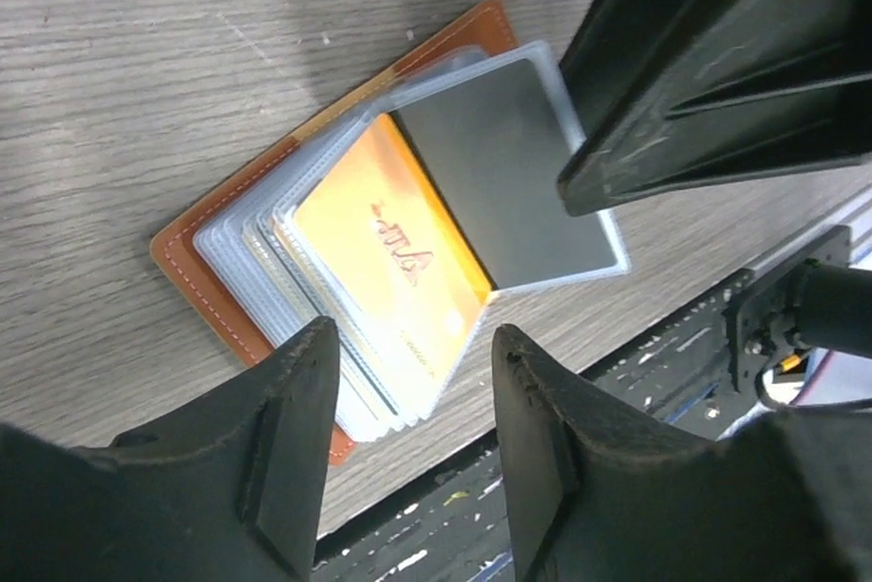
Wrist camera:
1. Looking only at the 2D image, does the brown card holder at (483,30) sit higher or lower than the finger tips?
higher
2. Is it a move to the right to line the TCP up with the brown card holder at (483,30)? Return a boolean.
true
